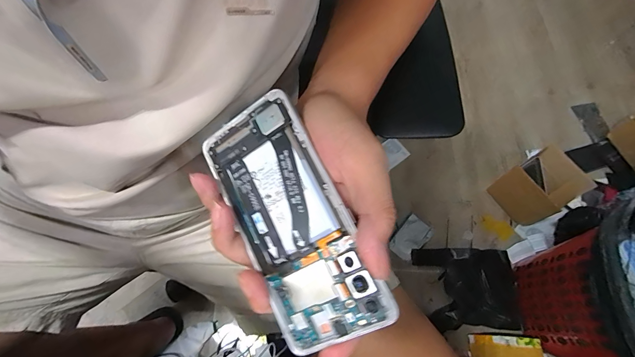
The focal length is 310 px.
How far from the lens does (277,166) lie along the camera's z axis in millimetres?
196

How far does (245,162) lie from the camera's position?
20.6cm

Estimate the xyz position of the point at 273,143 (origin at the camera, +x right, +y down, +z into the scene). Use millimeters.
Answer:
(-28, -22, 197)

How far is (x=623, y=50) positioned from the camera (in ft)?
3.741

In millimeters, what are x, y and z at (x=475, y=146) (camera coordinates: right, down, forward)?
(505, -101, 997)

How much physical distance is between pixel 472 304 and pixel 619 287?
331 millimetres

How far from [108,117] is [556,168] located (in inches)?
39.34

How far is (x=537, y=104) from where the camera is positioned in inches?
42.80

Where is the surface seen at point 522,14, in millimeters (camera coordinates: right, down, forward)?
(817, -656, 1248)

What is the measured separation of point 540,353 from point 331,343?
766mm

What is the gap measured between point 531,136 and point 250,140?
1.093 meters

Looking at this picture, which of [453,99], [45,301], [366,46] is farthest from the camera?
[45,301]

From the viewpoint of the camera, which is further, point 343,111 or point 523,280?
point 523,280

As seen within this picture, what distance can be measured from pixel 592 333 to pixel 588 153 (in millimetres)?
623

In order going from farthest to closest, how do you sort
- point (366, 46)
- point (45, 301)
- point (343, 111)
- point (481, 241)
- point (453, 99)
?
point (481, 241) > point (45, 301) > point (453, 99) > point (366, 46) > point (343, 111)

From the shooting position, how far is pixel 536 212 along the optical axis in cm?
82.4

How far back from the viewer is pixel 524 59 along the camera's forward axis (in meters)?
1.160

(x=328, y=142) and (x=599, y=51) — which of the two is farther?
(x=599, y=51)

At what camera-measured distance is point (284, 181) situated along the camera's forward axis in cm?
19.4

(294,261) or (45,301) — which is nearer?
(294,261)

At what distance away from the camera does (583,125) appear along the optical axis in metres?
1.022

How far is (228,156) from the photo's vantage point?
0.211m

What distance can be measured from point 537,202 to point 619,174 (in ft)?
1.213
